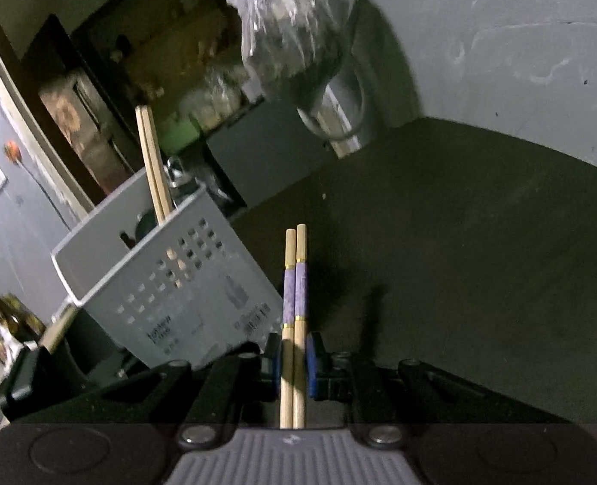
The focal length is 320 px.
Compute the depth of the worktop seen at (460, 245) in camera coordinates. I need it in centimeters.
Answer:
24.2 centimeters
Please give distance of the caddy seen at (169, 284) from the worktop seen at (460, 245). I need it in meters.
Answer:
0.227 meters
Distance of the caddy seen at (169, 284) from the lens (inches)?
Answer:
7.9 inches
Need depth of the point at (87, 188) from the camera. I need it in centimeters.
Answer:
80.7 centimeters
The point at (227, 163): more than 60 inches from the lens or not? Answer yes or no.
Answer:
no
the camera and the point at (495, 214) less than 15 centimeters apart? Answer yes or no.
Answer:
no
